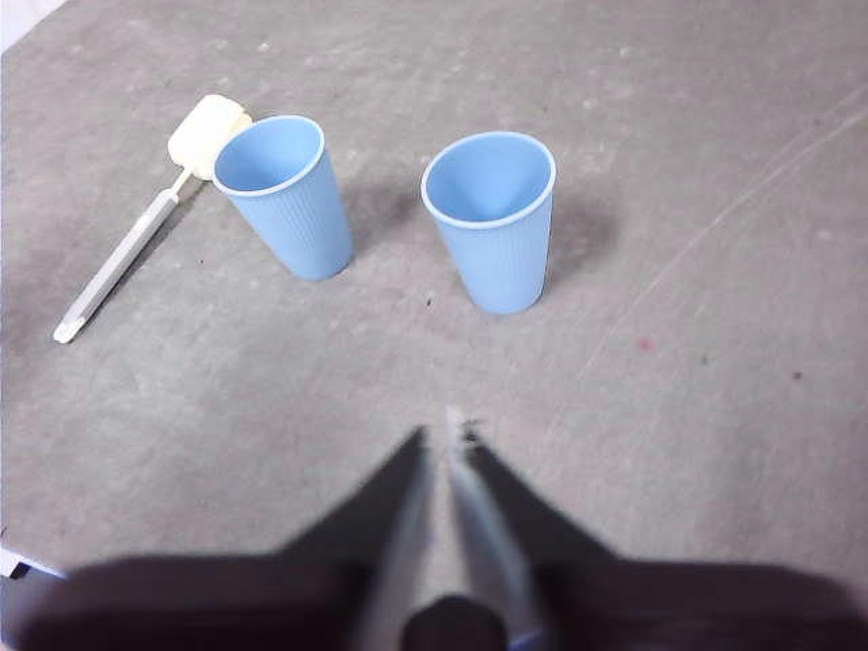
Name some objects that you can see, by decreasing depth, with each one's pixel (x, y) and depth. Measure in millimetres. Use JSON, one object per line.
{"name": "white sponge brush", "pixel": [195, 144], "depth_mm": 584}
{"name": "blue plastic cup", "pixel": [277, 171], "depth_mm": 472}
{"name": "blue plastic cup", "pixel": [488, 195], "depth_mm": 429}

